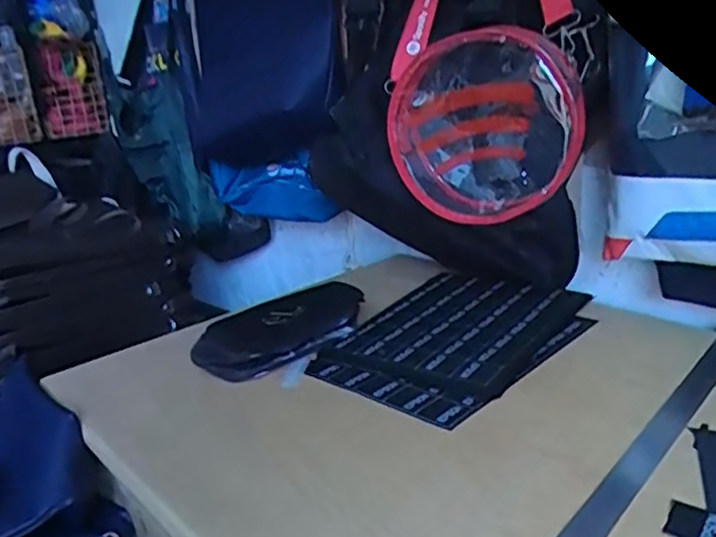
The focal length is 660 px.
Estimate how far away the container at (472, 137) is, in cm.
75.7
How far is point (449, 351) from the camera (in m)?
0.773
